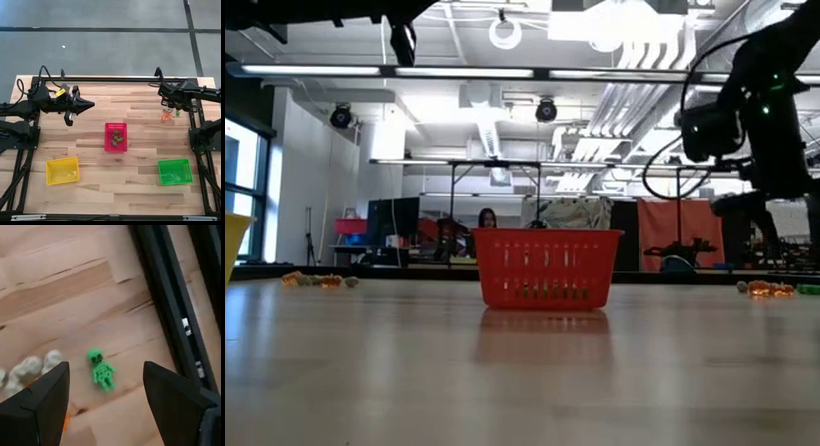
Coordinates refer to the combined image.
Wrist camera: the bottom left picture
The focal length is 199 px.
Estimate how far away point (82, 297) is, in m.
0.151
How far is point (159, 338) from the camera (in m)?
0.163
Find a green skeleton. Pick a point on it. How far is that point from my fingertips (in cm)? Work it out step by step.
Where the fingertips would meet: pixel (110, 369), depth ≈ 10.9 cm
Green skeleton: pixel (101, 370), depth ≈ 15.0 cm
Ahead = object depth - fingertip depth = 15.0 - 10.9 = 4.1 cm
Right of the fingertips ≈ -0.3 cm
Down from the fingertips ≈ 0.8 cm
Straight-line distance = √(ahead² + right² + down²) = √(4.1² + (-0.3)² + 0.8²) = 4.2 cm
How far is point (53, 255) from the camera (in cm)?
14.6
